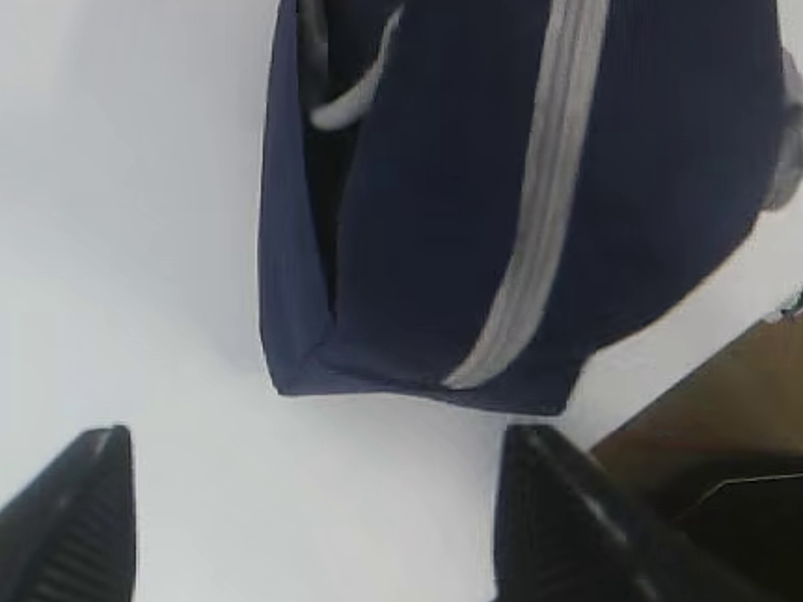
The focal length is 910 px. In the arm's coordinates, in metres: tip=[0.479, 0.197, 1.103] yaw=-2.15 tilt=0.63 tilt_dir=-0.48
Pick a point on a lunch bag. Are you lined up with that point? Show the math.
Lunch bag: pixel (522, 112)
Where the gripper would land if it went straight down: (355, 498)
Error right in the picture ~ 0.049 m
Error up in the picture ~ 0.105 m
Picture right, in the arm's axes = (cos(yaw), sin(yaw)) = (cos(-2.15), sin(-2.15)) = (-0.547, -0.837)
Picture up, in the arm's axes = (-sin(yaw), cos(yaw)) = (0.837, -0.547)
Move = error right * picture right + error up * picture up = 0.049 * (-0.547, -0.837) + 0.105 * (0.837, -0.547) = (0.061, -0.098) m
Goal = tip + move = (0.479, 0.197) + (0.061, -0.098) = (0.540, 0.099) m
Length of the move = sqrt(0.061**2 + (-0.098)**2) = 0.115 m
Lined up (within 0.02 m)? 0.115 >= 0.02, so no
